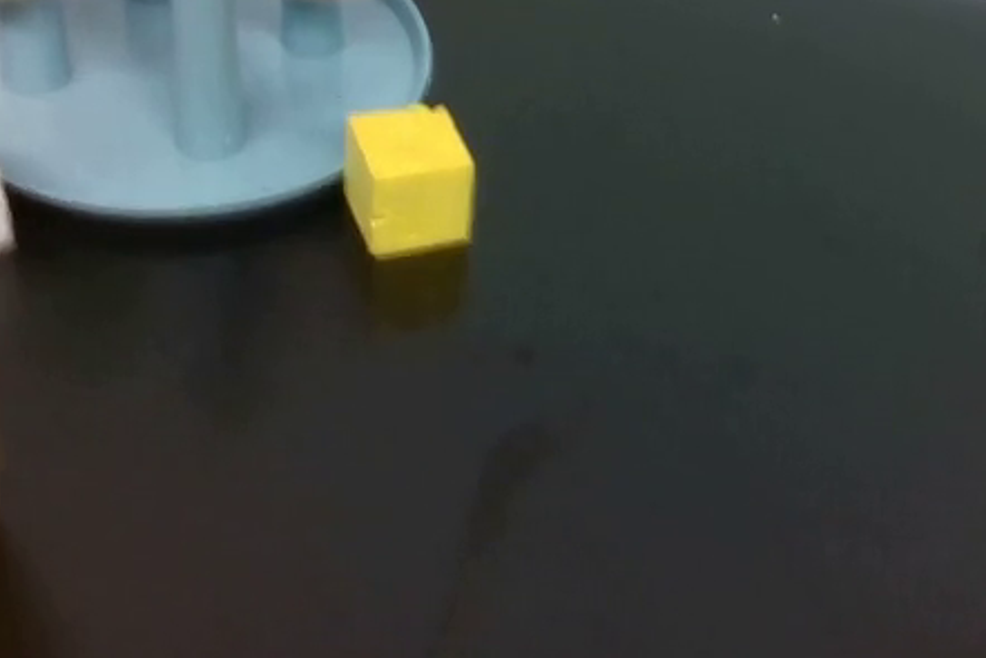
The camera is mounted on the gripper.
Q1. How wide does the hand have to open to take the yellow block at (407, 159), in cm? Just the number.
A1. 4.4

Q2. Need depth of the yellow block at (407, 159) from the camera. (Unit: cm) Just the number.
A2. 42.6

